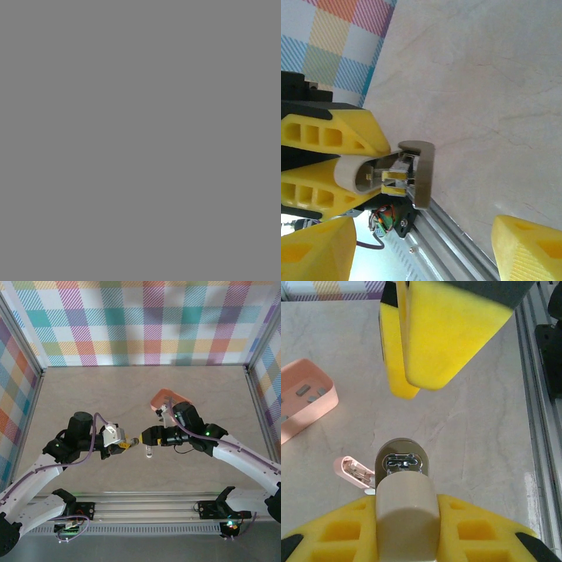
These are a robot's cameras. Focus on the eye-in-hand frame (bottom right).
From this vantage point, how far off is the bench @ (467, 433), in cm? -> 36
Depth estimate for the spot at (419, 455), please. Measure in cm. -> 11
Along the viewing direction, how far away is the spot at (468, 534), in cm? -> 7
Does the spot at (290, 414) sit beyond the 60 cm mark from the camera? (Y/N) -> N
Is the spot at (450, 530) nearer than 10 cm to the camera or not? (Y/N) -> Y
